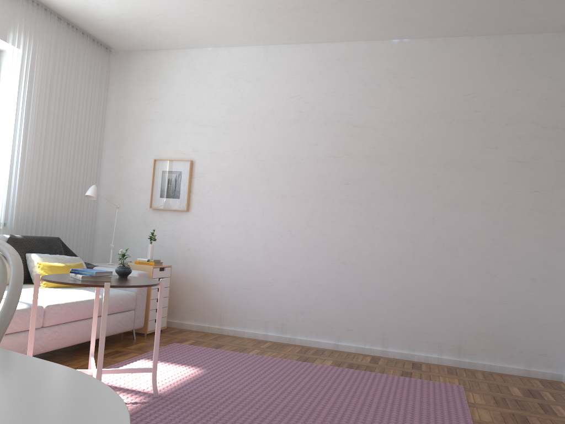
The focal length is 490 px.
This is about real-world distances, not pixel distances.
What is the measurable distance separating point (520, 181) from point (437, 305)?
1274 mm

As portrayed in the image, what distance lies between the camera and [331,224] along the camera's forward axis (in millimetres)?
4610

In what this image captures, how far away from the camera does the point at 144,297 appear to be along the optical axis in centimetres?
429

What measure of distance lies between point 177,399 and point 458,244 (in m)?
2.72

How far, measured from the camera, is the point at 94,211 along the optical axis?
533 centimetres

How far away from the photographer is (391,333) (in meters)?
4.39

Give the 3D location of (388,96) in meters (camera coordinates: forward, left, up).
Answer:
(4.53, -0.98, 1.14)

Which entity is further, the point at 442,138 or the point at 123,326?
the point at 442,138

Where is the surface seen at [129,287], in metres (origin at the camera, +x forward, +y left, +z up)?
(2.50, 0.78, -0.34)

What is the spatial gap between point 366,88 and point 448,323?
2267 millimetres

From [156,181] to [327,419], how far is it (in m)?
3.28

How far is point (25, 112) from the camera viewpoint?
4.27m

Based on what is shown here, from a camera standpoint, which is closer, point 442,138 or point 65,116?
point 442,138

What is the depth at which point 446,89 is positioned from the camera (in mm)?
4392

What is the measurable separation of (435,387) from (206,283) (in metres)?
2.42

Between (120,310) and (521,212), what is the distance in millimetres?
3437

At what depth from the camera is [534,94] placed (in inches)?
165

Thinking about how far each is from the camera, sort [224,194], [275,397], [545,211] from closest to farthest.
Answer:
[275,397], [545,211], [224,194]

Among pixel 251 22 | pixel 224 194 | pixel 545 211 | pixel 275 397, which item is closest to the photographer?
pixel 275 397

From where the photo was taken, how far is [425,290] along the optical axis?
4.33m

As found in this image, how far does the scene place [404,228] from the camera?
441 centimetres

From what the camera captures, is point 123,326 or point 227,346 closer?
point 123,326

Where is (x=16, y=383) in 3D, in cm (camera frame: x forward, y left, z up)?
(55, 30, -18)
